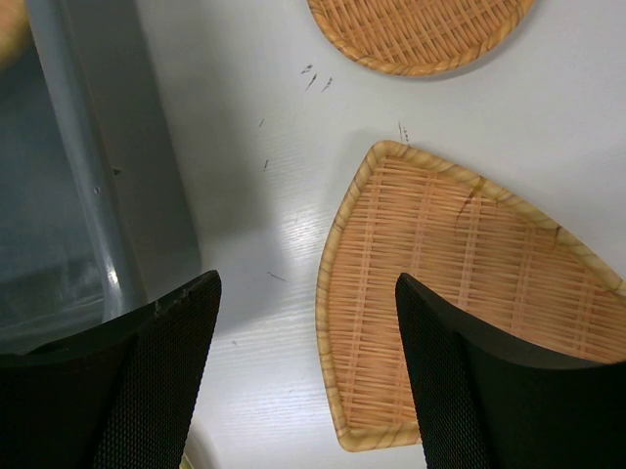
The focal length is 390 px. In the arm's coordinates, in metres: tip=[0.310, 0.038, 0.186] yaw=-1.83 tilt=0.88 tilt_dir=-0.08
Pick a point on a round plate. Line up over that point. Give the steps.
Round plate: at (412, 38)
Spot straight below the gripper: (356, 254)
Error right in the image ≈ 0.042 m
Error up in the image ≈ 0.165 m
Image right, in the arm's axes = (cos(yaw), sin(yaw)) = (cos(-1.83), sin(-1.83)) = (-0.256, -0.967)
Image up, in the arm's axes = (-sin(yaw), cos(yaw)) = (0.967, -0.256)
Move = error right · image right + error up · image up = 0.042 · (-0.256, -0.967) + 0.165 · (0.967, -0.256) = (0.149, -0.083) m
Goal = tip + move = (0.310, 0.038) + (0.149, -0.083) = (0.459, -0.045) m
Length of the move = √(0.149² + (-0.083)²) = 0.171 m
Lined up to begin with (within 0.02 m)? 0.171 ≥ 0.02, so no
